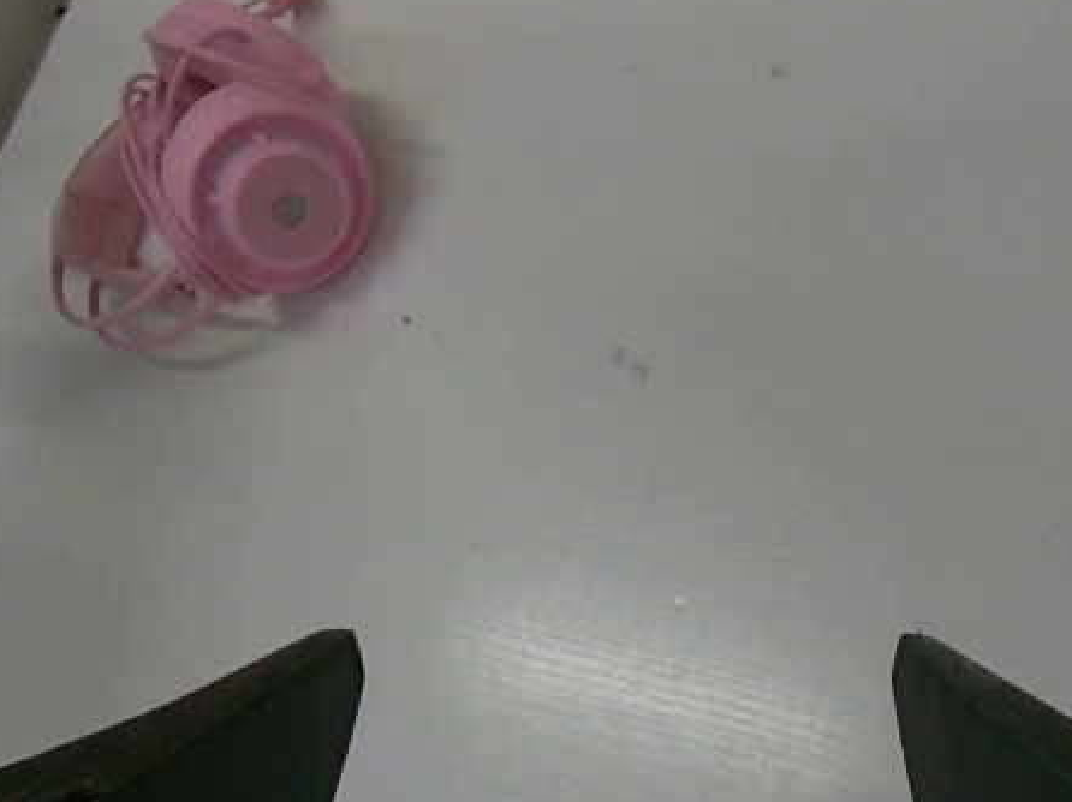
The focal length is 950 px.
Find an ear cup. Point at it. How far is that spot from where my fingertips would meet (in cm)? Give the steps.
Where the fingertips would meet: at (621, 657), depth ≈ 14.9 cm
Ear cup: at (265, 171), depth ≈ 46.3 cm
Forward = object depth - fingertip depth = 46.3 - 14.9 = 31.4 cm
Right of the fingertips ≈ -18.9 cm
Down from the fingertips ≈ -19.9 cm
Straight-line distance = sqrt(forward^2 + right^2 + down^2) = sqrt(31.4^2 + (-18.9)^2 + (-19.9)^2) = 41.7 cm
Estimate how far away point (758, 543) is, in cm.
40.9
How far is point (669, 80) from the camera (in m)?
0.49
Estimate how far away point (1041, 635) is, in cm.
36.1
